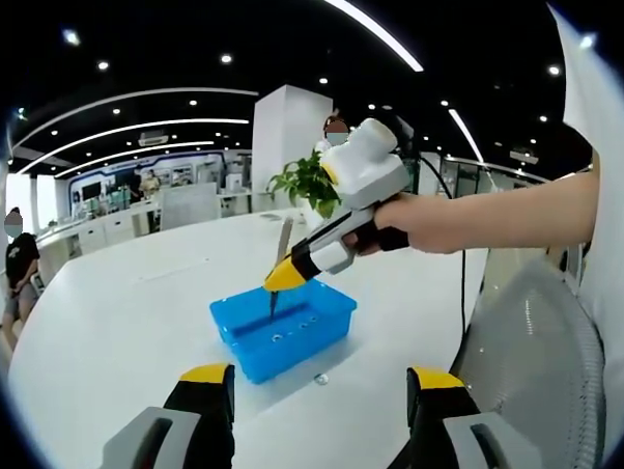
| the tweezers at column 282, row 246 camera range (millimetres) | 231 |
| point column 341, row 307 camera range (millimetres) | 299 |
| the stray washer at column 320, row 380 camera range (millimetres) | 209 |
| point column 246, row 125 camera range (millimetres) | 4647 |
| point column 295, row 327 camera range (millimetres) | 302 |
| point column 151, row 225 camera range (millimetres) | 3028 |
